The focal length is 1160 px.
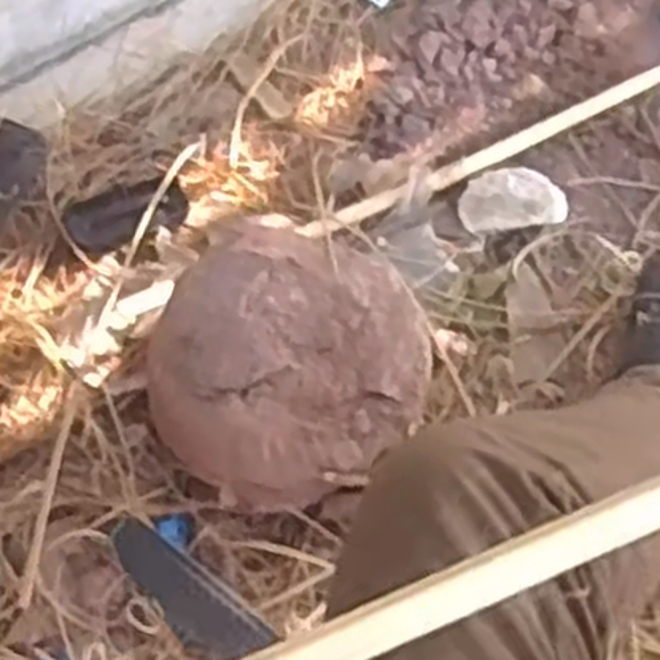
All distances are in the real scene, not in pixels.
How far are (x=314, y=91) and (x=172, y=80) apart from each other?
0.140 metres

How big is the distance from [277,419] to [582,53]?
1.944 ft

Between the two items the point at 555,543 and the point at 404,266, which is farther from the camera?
the point at 404,266

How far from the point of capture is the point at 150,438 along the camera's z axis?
0.944 metres

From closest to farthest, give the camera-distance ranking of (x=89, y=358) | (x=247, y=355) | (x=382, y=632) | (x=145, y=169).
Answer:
1. (x=382, y=632)
2. (x=247, y=355)
3. (x=89, y=358)
4. (x=145, y=169)

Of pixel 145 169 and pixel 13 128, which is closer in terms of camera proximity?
pixel 13 128

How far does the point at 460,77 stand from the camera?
3.869 ft

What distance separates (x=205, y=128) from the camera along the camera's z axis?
1.103 m

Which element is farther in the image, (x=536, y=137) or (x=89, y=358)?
(x=536, y=137)

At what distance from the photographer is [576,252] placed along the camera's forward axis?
3.524 feet

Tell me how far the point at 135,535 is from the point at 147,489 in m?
0.056

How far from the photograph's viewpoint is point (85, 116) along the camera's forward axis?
1070 mm

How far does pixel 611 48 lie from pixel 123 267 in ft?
1.901

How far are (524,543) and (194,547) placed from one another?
55.5cm

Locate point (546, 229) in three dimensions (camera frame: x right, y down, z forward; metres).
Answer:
(0.198, -0.092, 1.074)

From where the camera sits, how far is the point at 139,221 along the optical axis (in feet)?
3.337

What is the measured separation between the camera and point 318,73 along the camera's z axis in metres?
1.145

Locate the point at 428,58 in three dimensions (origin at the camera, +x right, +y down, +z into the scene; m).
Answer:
(0.101, -0.278, 1.180)

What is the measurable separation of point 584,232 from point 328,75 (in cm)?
29.4

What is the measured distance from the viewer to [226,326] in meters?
0.868

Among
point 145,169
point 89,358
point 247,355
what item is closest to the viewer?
point 247,355

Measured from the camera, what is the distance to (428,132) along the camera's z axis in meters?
1.133

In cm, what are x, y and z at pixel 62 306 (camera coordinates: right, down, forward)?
(-23.0, -2.0, 98.6)
